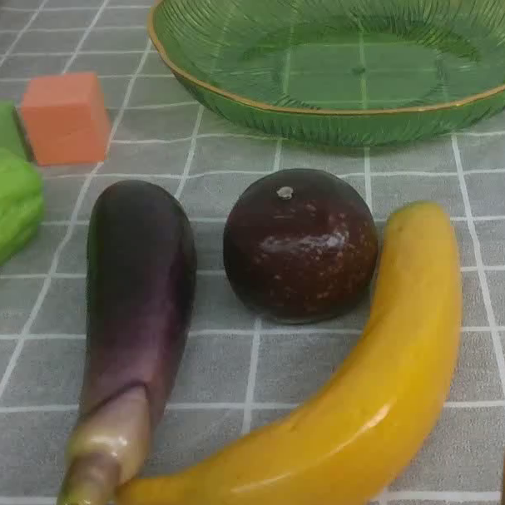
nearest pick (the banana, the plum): The banana
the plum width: 65 millimeters
